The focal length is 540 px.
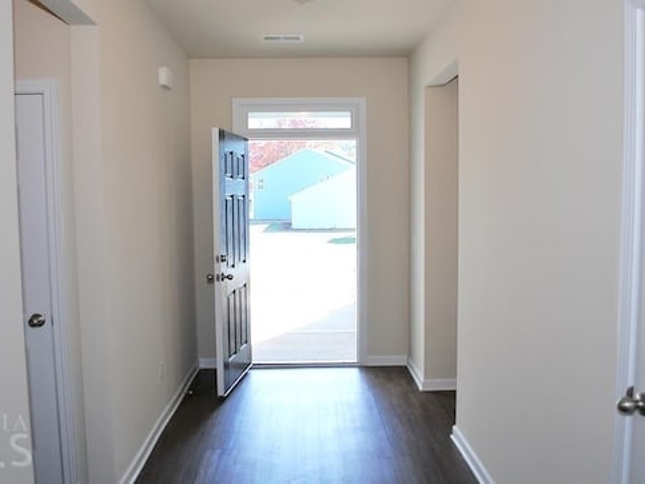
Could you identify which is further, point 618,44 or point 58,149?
point 58,149

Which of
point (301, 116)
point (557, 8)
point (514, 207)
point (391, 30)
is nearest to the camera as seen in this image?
point (557, 8)

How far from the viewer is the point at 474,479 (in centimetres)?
291

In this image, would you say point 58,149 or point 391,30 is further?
point 391,30

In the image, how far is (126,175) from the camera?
2.90m

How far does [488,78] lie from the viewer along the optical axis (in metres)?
2.71

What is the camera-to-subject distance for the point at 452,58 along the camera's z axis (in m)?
3.40

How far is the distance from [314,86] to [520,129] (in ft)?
9.05

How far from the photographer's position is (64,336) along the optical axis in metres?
2.50

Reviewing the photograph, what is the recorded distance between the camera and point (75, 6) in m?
2.23

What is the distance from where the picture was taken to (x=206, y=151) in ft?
15.6

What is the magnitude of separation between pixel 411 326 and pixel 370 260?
692 millimetres

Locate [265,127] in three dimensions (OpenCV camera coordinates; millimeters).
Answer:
(-514, -1018, 4791)

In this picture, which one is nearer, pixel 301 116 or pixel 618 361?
pixel 618 361

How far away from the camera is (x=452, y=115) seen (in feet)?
13.6

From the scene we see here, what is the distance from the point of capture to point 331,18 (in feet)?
12.1

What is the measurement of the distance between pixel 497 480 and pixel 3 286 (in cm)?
235

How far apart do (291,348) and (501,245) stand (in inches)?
126

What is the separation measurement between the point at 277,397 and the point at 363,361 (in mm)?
1087

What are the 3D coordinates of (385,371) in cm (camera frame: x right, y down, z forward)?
(55, 114, 477)

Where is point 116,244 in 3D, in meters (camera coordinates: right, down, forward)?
(-1.05, 0.01, 2.73)

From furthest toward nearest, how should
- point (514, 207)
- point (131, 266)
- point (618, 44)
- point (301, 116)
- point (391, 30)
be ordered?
point (301, 116) → point (391, 30) → point (131, 266) → point (514, 207) → point (618, 44)

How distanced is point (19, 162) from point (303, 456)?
7.16 ft
